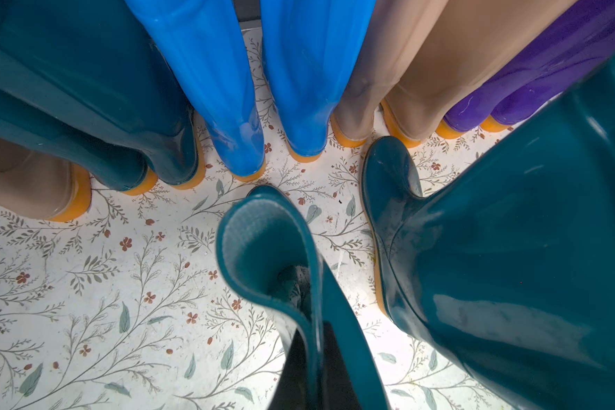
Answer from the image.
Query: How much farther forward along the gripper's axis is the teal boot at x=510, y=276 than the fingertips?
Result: Roughly 3.8 cm ahead of the tips.
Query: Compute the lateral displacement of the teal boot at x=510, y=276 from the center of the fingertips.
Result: Close to 11.3 cm to the right.
